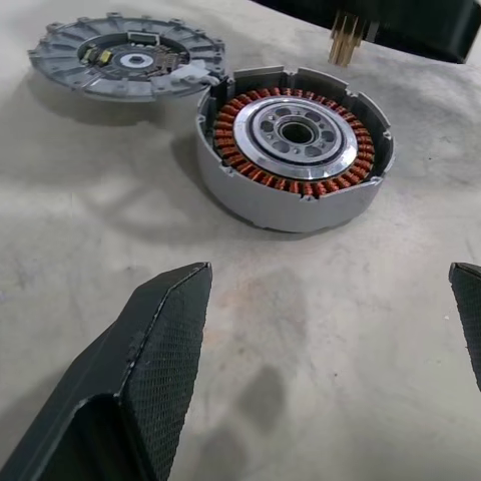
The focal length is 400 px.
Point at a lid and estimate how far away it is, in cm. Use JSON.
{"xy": [128, 62], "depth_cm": 15.6}
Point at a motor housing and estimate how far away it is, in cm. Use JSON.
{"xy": [295, 146], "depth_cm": 14.1}
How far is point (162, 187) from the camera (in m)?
0.146
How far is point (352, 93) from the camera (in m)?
0.164
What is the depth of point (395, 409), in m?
0.111
